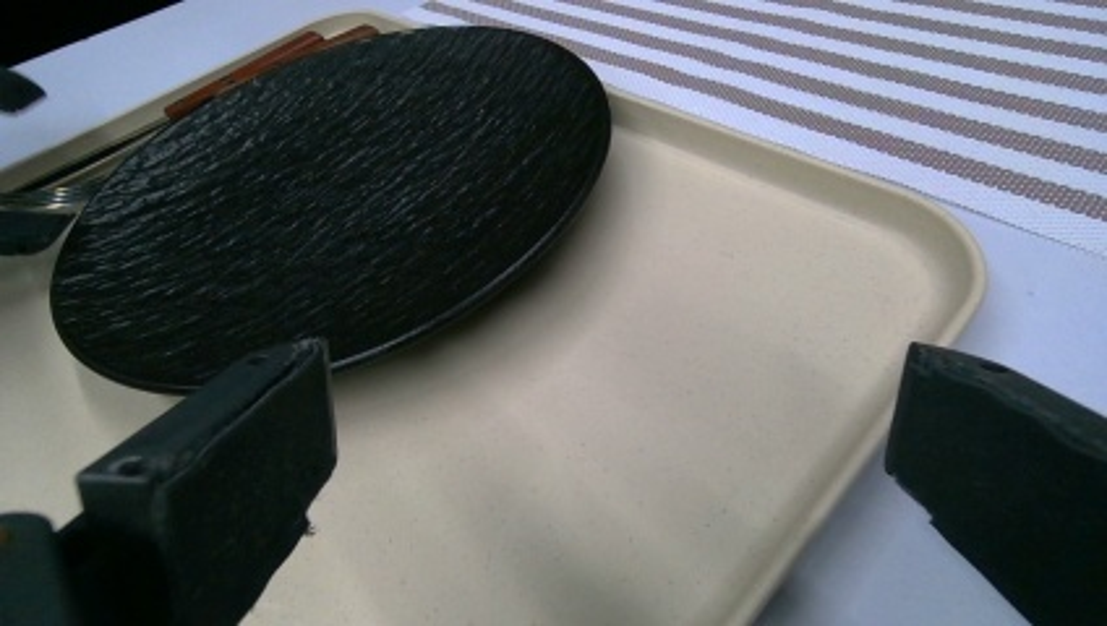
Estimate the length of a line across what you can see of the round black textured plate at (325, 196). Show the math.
Real size: about 20.4 cm
Edge pixels: (58, 332), (602, 90)
Size in pixels = sqrt((602 - 58)^2 + (332 - 90)^2) = 595 px
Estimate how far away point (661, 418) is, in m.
0.147
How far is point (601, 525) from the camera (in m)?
0.133
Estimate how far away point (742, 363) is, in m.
0.153
